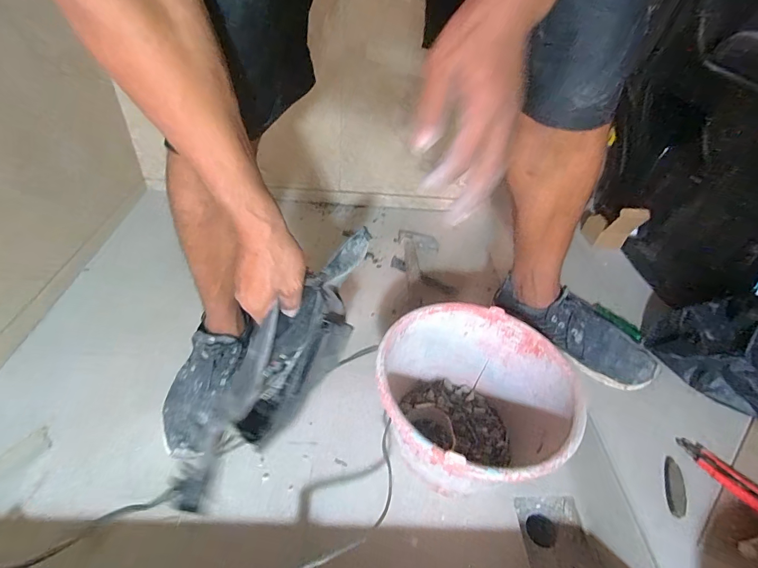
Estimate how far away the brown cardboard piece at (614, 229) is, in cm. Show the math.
Opposite edges: (580, 227), (648, 218)
Real span: about 16.4 cm
Span in the image = sqrt((648 - 580)^2 + (227 - 218)^2) = 69 px
Focal length: about 390 px
Distance from the camera = focal length * real span / span in the image = 390 * 16.4 / 69 = 92.7 cm
